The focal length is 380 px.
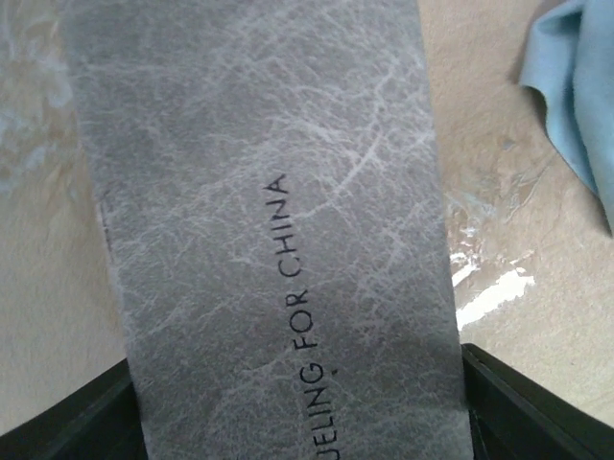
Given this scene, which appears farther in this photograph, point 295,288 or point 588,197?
point 588,197

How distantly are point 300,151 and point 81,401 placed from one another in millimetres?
58

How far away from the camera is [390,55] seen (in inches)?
2.68

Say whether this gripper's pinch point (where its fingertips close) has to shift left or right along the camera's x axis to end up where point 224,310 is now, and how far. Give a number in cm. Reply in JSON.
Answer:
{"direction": "left", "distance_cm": 1.7}

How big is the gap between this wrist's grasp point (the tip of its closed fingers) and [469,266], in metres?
0.053

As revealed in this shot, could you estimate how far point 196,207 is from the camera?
0.067 metres

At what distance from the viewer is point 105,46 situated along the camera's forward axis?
0.064 meters

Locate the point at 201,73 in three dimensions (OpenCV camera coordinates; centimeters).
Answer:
(-1.9, -2.8, 6.6)

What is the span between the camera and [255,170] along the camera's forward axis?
2.66 inches

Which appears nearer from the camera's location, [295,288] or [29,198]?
[295,288]

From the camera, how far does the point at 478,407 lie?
0.241 feet

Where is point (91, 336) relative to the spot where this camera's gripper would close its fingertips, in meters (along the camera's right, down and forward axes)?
(-0.062, -0.004, 0.008)

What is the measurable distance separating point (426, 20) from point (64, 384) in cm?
14.3

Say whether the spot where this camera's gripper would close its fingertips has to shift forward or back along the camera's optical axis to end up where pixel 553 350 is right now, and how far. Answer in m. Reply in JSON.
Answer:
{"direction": "forward", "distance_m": 0.018}

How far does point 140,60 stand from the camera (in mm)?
65

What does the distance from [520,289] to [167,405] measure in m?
0.100

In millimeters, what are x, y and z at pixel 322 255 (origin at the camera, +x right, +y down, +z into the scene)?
(3, 4, 70)

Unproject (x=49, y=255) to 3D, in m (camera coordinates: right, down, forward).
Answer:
(-0.071, 0.007, 0.101)

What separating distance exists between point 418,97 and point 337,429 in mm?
65

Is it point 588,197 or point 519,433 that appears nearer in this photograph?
point 519,433

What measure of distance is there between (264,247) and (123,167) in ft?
0.094

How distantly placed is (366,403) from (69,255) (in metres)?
0.086

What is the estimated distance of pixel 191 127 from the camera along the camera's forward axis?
6.6 cm

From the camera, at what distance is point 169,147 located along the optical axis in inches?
2.60

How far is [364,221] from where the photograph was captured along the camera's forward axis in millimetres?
70
